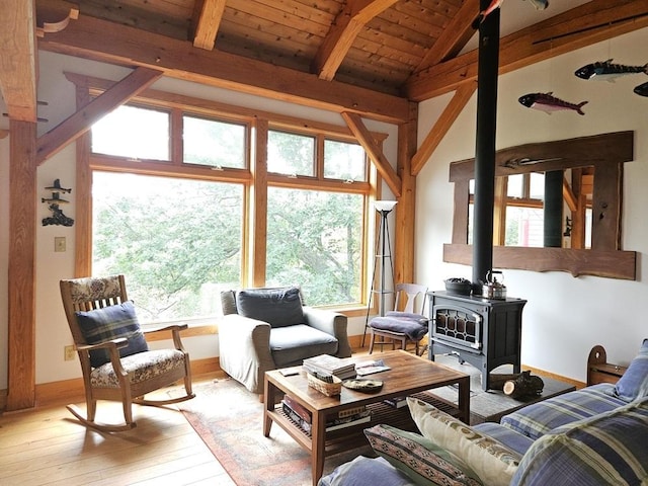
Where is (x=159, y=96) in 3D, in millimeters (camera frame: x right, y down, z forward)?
(-1496, -1330, 3797)

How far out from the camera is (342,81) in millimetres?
4793

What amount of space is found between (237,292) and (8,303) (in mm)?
1731

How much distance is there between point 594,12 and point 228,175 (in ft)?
11.7

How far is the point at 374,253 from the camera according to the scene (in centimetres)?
523

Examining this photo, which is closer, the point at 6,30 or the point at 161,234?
the point at 6,30

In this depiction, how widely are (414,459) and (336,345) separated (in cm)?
243

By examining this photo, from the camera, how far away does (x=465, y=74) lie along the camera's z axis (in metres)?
4.57

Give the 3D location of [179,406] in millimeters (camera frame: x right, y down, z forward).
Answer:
(-1107, 1255, 3205)

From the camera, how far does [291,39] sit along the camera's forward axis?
432 cm

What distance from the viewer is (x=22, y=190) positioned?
3078 millimetres

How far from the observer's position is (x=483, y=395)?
326 centimetres

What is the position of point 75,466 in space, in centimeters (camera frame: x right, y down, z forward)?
(-142, 127, 238)

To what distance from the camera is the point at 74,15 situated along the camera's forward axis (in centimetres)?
306

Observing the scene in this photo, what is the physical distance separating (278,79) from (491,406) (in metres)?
3.52

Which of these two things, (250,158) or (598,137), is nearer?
(598,137)

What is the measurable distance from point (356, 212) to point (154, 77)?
268 cm

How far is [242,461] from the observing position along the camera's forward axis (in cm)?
246

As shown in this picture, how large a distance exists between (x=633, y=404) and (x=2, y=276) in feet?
12.6

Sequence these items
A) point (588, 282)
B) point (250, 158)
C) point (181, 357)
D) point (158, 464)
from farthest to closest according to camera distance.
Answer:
point (250, 158) → point (588, 282) → point (181, 357) → point (158, 464)

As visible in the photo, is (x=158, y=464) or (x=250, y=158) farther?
(x=250, y=158)

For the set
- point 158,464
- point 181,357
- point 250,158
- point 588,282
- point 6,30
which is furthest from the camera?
point 250,158

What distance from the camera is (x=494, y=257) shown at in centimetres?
438
